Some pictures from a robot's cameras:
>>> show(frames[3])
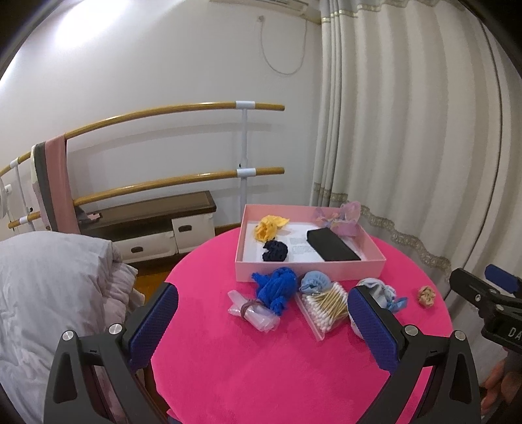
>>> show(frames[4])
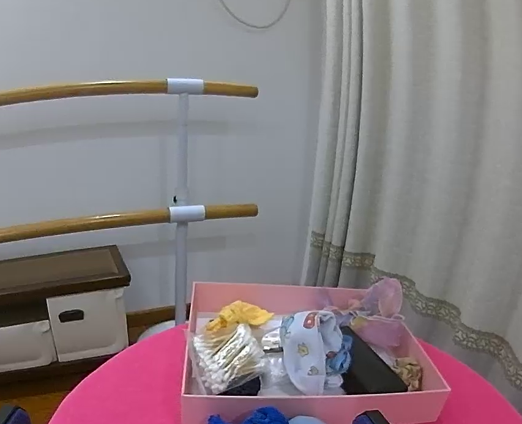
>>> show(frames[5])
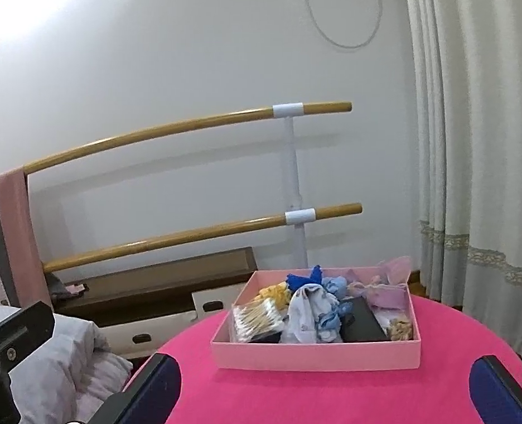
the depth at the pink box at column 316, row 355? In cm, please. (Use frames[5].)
41.5 cm.
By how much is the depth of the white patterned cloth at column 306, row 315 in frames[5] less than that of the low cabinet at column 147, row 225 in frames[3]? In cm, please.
85.5 cm.
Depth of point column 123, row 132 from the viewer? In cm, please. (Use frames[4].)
150.3 cm.
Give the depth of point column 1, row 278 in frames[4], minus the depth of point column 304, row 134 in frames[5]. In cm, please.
-54.4 cm.
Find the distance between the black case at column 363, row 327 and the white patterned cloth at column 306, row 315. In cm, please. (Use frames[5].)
8.6 cm.
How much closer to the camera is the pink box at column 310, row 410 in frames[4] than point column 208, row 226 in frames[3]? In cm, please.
113.5 cm.
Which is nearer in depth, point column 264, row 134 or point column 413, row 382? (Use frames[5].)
Point column 413, row 382.
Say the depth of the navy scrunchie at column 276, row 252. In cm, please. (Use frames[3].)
45.4 cm.
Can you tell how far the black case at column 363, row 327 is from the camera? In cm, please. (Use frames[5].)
45.5 cm.
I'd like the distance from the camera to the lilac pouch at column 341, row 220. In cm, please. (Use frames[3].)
49.6 cm.
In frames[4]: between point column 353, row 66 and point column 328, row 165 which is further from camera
Point column 328, row 165.
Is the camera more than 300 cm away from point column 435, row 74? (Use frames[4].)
Nope.
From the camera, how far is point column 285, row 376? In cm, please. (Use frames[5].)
42.5 cm.
